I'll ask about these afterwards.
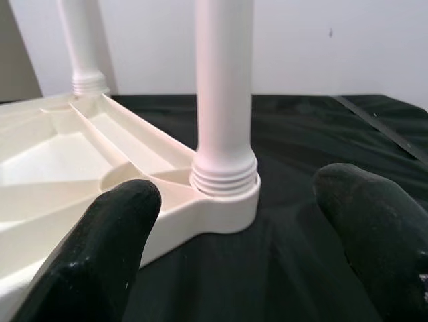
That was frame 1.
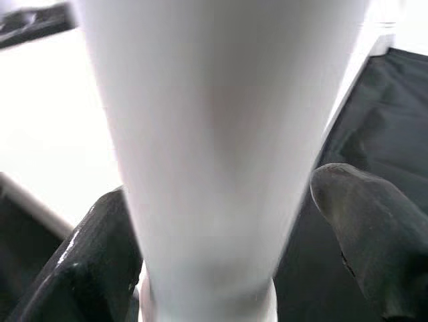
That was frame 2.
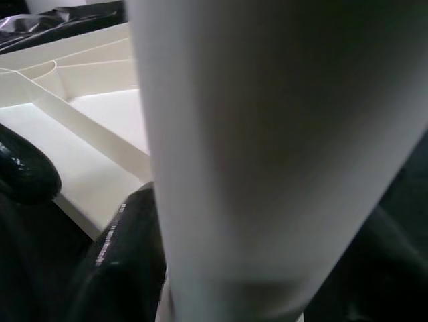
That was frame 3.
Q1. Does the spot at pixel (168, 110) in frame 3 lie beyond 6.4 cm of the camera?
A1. No.

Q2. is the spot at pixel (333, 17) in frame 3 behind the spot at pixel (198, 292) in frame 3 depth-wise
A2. No.

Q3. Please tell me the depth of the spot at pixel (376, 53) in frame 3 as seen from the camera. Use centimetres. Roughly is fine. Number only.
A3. 4

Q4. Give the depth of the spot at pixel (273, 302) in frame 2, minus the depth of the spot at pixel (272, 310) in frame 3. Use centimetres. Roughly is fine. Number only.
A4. 2

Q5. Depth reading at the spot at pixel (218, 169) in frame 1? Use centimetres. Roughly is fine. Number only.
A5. 20

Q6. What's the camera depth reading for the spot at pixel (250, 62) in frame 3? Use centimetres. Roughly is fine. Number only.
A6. 4

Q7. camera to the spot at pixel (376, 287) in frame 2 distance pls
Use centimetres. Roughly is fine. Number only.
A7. 6

